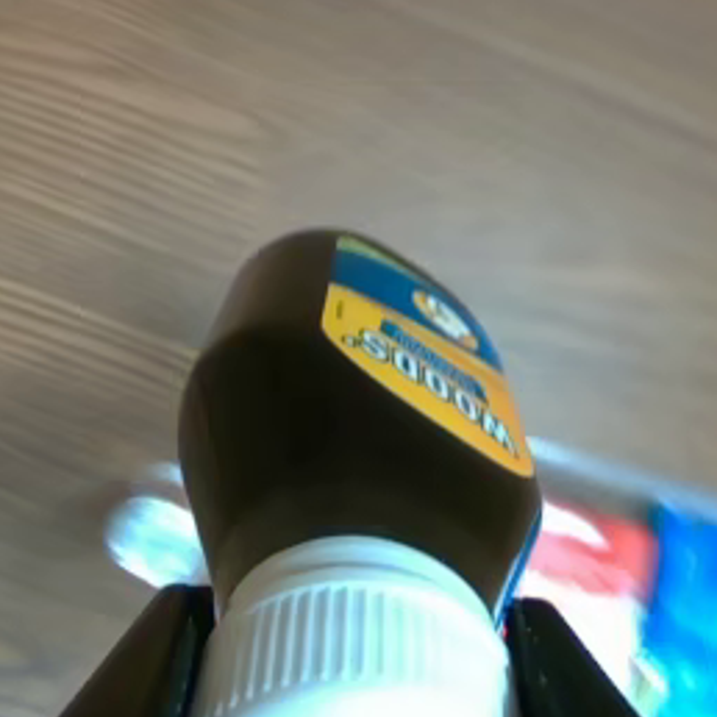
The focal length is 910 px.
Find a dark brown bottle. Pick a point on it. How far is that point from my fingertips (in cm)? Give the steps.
Where the fingertips would meet: at (343, 636), depth ~ 9.5 cm
Dark brown bottle: at (351, 426), depth ~ 10.2 cm
Ahead = object depth - fingertip depth = 10.2 - 9.5 = 0.7 cm
Right of the fingertips ~ 0.1 cm
Down from the fingertips ~ -2.1 cm
Straight-line distance = sqrt(ahead**2 + right**2 + down**2) = sqrt(0.7**2 + 0.1**2 + (-2.1)**2) = 2.2 cm
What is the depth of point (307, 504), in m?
0.092
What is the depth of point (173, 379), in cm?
44.9
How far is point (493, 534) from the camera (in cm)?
10.2
